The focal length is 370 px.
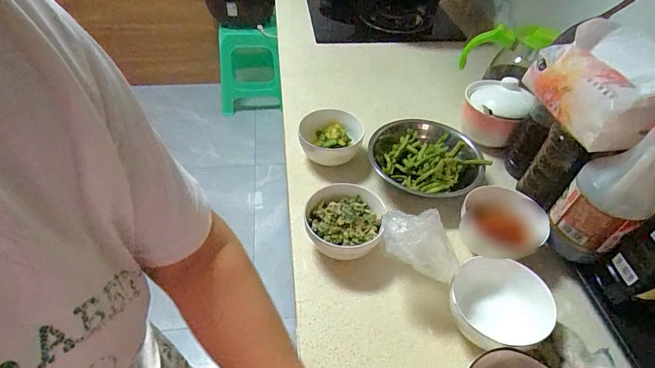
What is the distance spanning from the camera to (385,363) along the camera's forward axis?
43.2 centimetres

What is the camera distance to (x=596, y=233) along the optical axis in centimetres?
45.9

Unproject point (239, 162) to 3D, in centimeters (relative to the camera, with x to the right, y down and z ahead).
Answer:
(-50.6, -12.5, 214.0)

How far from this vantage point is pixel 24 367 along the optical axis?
0.646 feet

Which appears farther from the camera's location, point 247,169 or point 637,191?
point 247,169

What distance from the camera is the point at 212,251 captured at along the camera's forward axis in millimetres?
321

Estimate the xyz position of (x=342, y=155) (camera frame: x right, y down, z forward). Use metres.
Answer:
(0.024, -0.046, 0.599)

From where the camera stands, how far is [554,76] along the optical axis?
478mm

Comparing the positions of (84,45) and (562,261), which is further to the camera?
(562,261)

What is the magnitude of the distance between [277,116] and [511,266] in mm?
1698

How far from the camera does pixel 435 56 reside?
2.838ft

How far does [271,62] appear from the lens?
6.588 ft

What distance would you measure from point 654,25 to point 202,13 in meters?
2.18

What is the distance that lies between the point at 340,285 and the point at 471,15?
0.91m

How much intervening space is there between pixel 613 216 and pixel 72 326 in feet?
1.74

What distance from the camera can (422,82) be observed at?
0.90 metres

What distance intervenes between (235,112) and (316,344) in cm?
184.4

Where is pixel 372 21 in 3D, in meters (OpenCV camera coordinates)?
(0.142, -0.511, 1.167)

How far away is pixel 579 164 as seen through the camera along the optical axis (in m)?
0.48

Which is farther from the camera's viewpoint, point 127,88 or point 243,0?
point 243,0

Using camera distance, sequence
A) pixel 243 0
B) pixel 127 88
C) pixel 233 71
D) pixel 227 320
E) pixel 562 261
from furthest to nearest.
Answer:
pixel 233 71 → pixel 243 0 → pixel 562 261 → pixel 227 320 → pixel 127 88

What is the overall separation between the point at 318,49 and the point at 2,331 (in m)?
0.96

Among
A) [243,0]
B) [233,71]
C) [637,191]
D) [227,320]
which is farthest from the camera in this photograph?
[233,71]
